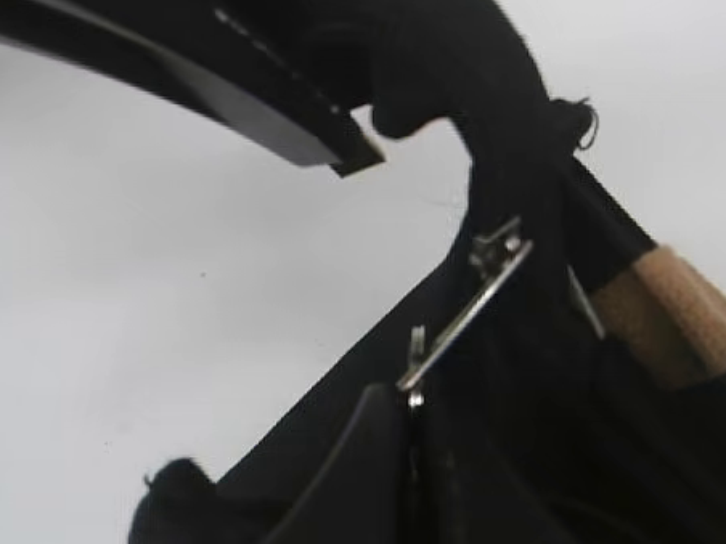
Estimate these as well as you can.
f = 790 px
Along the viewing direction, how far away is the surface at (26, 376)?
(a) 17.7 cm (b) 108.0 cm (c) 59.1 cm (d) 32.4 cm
d
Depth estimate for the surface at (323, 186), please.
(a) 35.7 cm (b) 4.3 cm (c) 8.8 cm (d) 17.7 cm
a
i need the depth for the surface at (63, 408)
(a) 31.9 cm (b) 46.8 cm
a
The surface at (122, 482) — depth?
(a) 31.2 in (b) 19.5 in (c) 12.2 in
c
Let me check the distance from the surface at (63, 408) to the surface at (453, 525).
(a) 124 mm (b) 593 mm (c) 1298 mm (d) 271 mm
d
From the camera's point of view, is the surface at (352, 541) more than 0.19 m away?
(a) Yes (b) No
b
